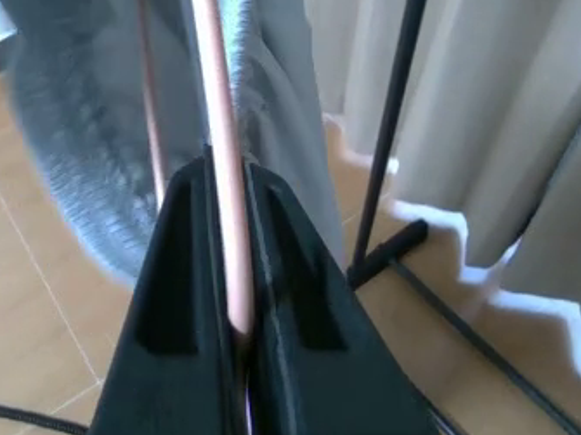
How much farther off is the spot at pixel (342, 94) than the spot at pixel (483, 408) (millimeters)? A rough figure will do. Say it as you would aloud. Two hundred twenty-four millimetres.
Work out how far the spot at pixel (391, 264) is from the camera's viewpoint. (Unit: millimeters) A rough figure will do. Say it as you would aloud. One thousand two hundred eleven millimetres.
Distance of the spot at pixel (18, 373) from the lens (millimeters)? A rough figure will do. Say it as you would aloud. One thousand one hundred seven millimetres.
If I'm looking through this camera, how far away is the spot at pixel (424, 149) (millimeters)? A rough figure will do. Say it as you would aloud. One thousand one hundred sixty-seven millimetres.
